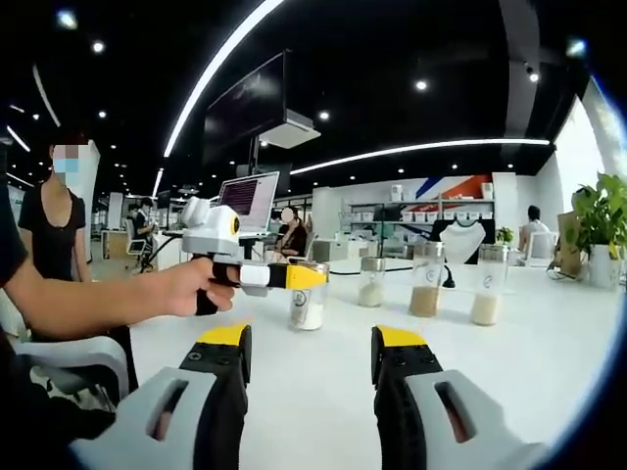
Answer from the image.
measured depth of the surface at 295,399	12.2 centimetres
farther one between the surface at 322,374 and the surface at 450,221	the surface at 450,221
distant one of the surface at 275,359, the surface at 225,143	the surface at 225,143
the surface at 483,177 depth value	353.7 centimetres
